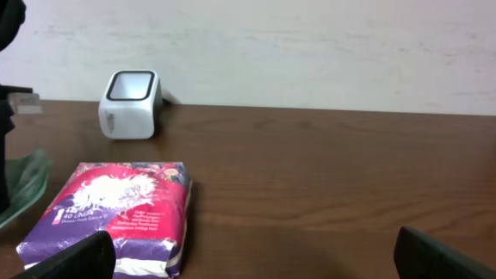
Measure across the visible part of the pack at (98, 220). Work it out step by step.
Real span ~ 12.9 cm
Opposite edges: (38, 220), (186, 220)
Span in pixels = 186 - 38 = 148 px
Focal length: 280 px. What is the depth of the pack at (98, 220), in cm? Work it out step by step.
Distance = focal length * real span / span in pixels = 280 * 12.9 / 148 = 24.4 cm
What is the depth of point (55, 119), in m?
0.538
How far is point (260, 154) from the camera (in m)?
0.450
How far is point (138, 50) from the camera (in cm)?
55.1
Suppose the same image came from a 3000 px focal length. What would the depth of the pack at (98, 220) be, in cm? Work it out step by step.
Distance = focal length * real span / span in pixels = 3000 * 12.9 / 148 = 261.5 cm
